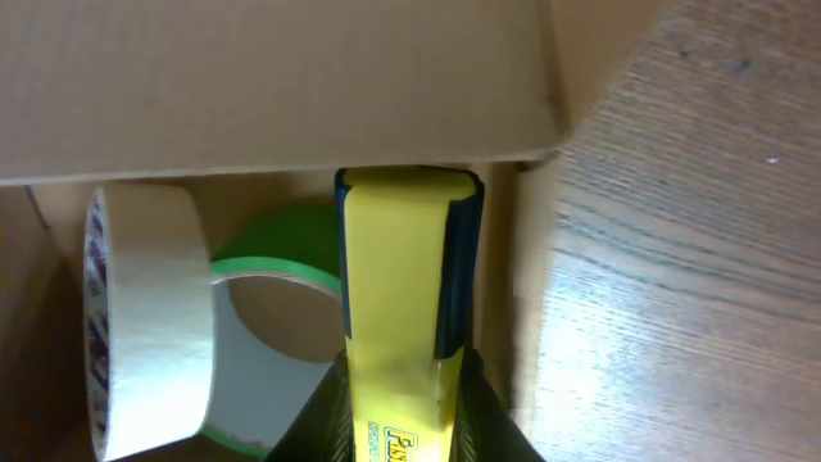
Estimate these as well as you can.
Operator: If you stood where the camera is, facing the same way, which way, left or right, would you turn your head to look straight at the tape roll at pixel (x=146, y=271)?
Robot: Left.
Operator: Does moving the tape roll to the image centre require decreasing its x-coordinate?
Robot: No.
